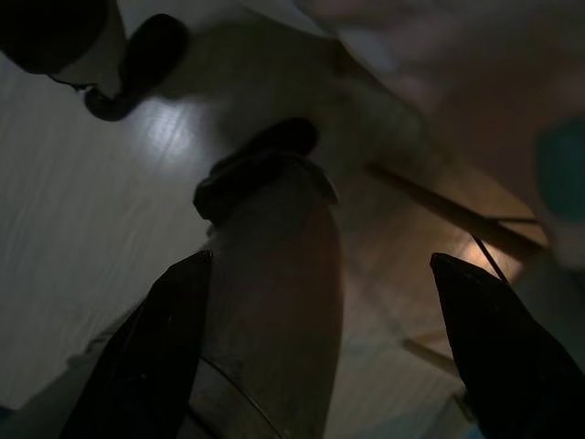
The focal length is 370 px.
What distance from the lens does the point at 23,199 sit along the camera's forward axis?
1.889ft

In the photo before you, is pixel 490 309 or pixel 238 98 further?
pixel 238 98

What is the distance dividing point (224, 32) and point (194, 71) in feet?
0.24

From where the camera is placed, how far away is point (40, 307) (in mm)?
621

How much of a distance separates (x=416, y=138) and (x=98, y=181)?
1.670ft

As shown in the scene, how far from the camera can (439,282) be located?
107 millimetres

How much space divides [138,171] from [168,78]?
150mm

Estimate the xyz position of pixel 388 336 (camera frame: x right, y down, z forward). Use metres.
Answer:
(0.178, 0.225, 0.691)

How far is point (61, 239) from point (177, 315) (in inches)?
24.35

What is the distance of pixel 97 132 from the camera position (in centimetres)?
55.8

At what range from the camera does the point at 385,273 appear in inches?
26.13

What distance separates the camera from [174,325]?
0.08 meters

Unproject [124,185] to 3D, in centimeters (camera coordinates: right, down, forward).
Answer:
(-26.5, -4.8, 58.1)

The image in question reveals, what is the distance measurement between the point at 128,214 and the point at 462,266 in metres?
0.58

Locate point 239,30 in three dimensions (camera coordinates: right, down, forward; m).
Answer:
(-0.079, -0.273, 0.543)

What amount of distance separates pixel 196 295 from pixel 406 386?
2.423 ft

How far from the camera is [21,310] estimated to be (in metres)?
0.62

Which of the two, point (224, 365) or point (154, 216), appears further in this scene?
point (154, 216)

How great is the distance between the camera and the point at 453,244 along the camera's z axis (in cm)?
65.5

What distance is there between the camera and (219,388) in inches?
3.95

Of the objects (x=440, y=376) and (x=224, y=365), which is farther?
(x=440, y=376)
